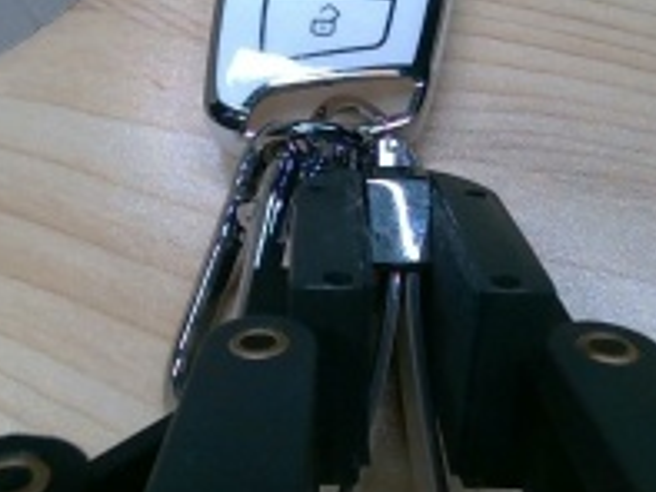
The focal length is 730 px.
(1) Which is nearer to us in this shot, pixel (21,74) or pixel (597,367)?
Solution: pixel (597,367)
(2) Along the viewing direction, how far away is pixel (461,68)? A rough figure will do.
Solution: 13 cm
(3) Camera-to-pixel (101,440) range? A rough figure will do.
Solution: 11 cm
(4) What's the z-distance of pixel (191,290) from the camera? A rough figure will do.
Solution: 10 cm
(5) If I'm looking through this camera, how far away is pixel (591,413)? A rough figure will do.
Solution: 6 cm
